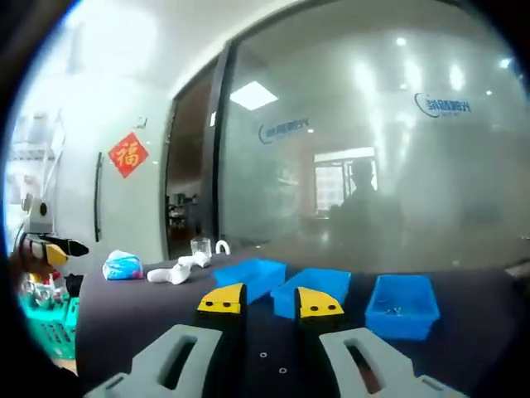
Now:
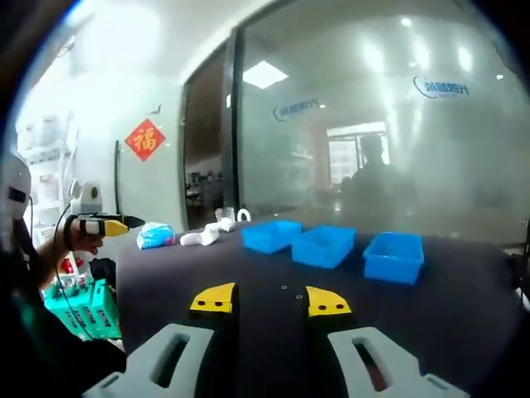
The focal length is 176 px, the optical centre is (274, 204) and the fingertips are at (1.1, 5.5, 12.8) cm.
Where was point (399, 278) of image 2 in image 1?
[408, 335]
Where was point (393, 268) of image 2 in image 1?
[401, 325]
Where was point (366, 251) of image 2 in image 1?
[368, 308]
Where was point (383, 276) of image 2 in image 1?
[388, 334]
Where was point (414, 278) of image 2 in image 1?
[426, 333]
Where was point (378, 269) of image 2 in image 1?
[383, 327]
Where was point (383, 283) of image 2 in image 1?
[389, 339]
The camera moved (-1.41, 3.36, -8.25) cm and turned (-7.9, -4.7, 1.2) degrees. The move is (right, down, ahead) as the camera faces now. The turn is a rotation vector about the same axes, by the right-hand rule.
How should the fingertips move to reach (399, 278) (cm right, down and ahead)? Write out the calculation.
Same point in image 1: (408, 335)
Lens distortion: too large to triangulate
Depth ≈ 23.6 cm
Right of the camera ≈ 22.4 cm
Down from the camera ≈ 13.3 cm
Offset = (right, down, depth) − fingertips = (22.4, 13.3, 23.6) − (1.1, 5.5, 12.8) = (21.3, 7.8, 10.8) cm
Would the fingertips close on that exact spot? no
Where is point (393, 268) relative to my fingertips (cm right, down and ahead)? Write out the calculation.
Same point in image 1: (401, 325)
Lens distortion: too large to triangulate
Depth ≈ 24.3 cm
Right of the camera ≈ 21.0 cm
Down from the camera ≈ 11.3 cm
Offset = (right, down, depth) − fingertips = (21.0, 11.3, 24.3) − (1.1, 5.5, 12.8) = (19.9, 5.8, 11.5) cm
Would the fingertips close on that exact spot? no
